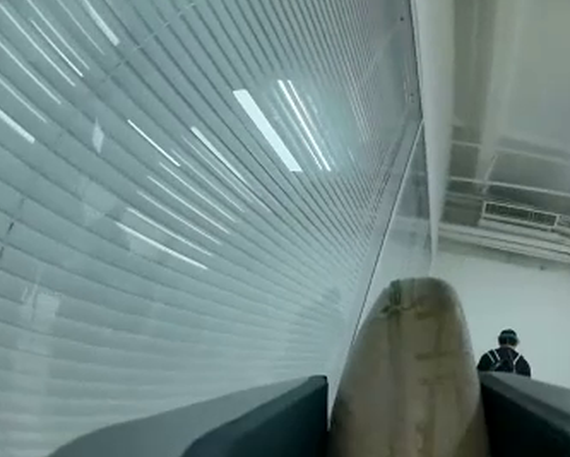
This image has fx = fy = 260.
depth difference (the point at (548, 243) farther than the point at (374, 141)) (metres)	1.05
depth difference (the point at (512, 305) farther than the point at (295, 314)) (metres)	1.53
depth difference (the point at (454, 228) farther than the point at (498, 103)) (metres)	1.00
distance camera to the point at (459, 185) (metres)	2.83
